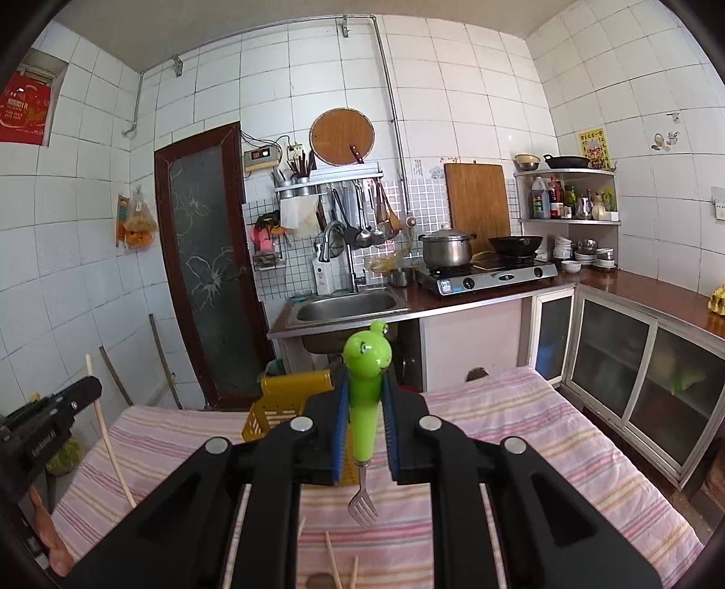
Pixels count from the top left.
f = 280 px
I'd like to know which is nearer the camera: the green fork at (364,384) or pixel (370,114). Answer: green fork at (364,384)
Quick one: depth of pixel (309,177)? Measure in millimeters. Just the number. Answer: 1420
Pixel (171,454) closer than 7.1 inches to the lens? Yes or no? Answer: no
